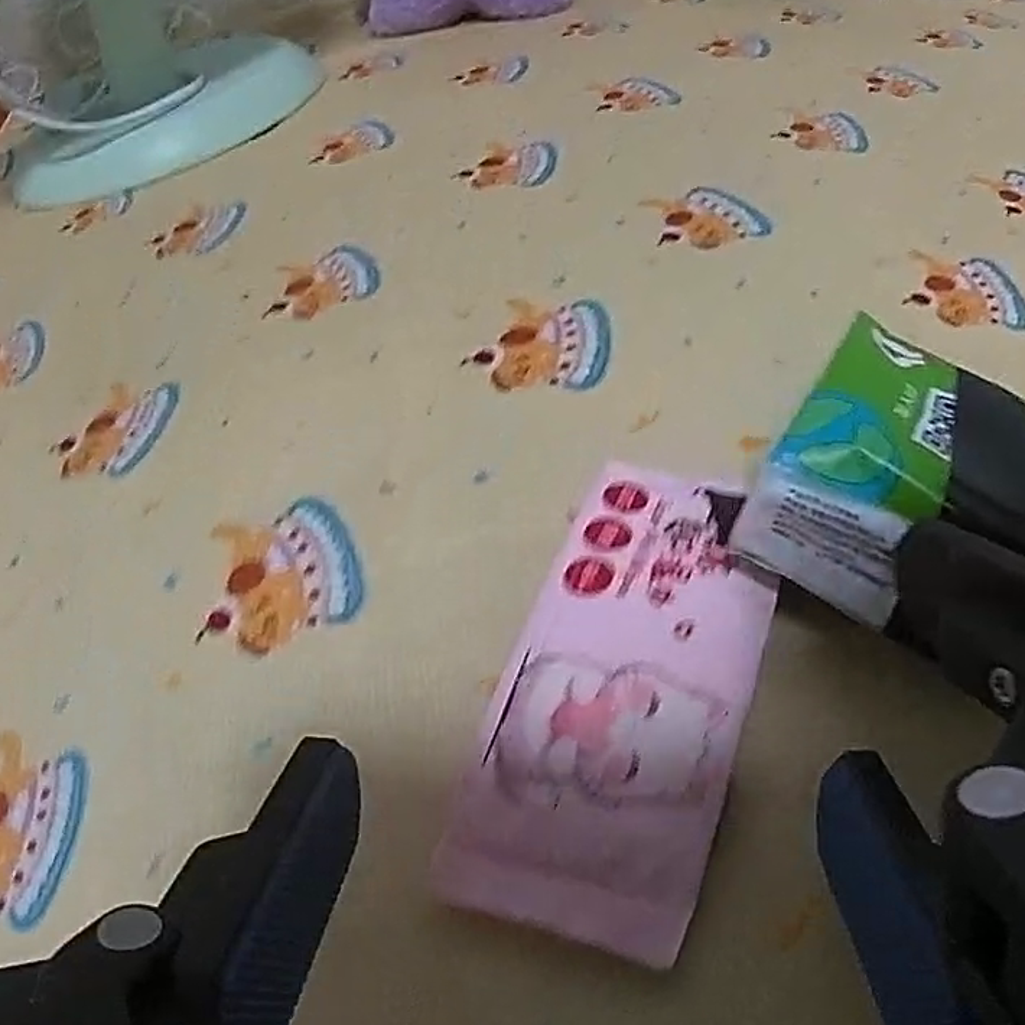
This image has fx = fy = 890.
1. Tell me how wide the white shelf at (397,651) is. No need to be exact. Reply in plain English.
I don't see a white shelf.
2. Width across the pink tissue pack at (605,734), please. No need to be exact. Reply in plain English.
Around 41 mm, I'd say.
